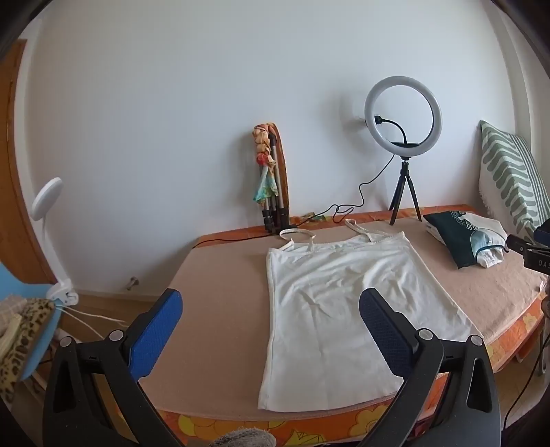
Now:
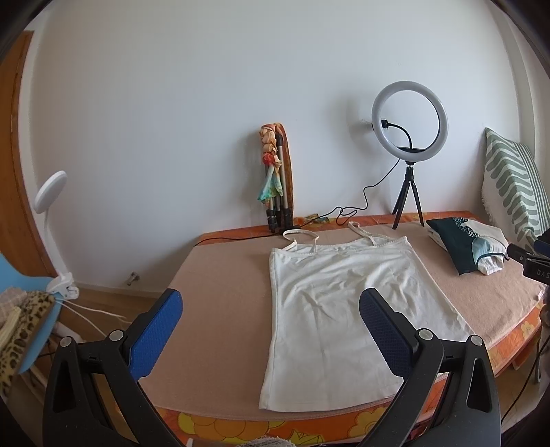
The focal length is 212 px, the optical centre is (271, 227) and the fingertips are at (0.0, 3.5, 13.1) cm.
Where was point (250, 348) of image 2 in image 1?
[248, 348]
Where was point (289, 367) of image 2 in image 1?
[287, 366]
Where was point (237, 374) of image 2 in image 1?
[236, 374]
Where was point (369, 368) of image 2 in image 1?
[369, 365]
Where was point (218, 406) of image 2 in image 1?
[217, 407]
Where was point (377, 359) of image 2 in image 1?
[377, 356]
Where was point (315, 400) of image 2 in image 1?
[315, 399]
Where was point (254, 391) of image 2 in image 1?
[252, 391]
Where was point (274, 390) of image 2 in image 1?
[273, 390]
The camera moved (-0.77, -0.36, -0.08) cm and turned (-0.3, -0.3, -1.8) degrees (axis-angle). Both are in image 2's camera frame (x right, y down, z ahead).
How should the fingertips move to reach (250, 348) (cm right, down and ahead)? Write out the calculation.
In image 1: (248, 348)
Lens distortion: too large to triangulate
Depth by eye: about 30.9 cm
Right of the camera: about -3.4 cm
Down from the camera: about 19.9 cm
Offset = (right, down, depth) - fingertips = (-3.4, 19.9, 30.9) - (0.0, 3.5, 13.1) = (-3.4, 16.4, 17.8) cm
If I closed now, would that point be between the fingertips? no
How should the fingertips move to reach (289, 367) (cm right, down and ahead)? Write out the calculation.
In image 1: (287, 366)
Lens distortion: too large to triangulate
Depth by eye: about 26.4 cm
Right of the camera: about 2.7 cm
Down from the camera: about 20.6 cm
Offset = (right, down, depth) - fingertips = (2.7, 20.6, 26.4) - (0.0, 3.5, 13.1) = (2.7, 17.1, 13.3) cm
If I closed now, would that point be between the fingertips? no
